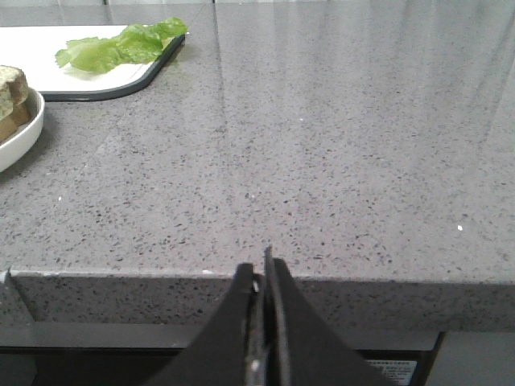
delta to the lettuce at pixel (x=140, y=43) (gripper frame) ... 12.9 cm to the left / 6.1 cm up / 35.4 cm forward
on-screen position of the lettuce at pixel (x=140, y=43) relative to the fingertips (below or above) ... above
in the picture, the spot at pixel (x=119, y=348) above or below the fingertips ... below
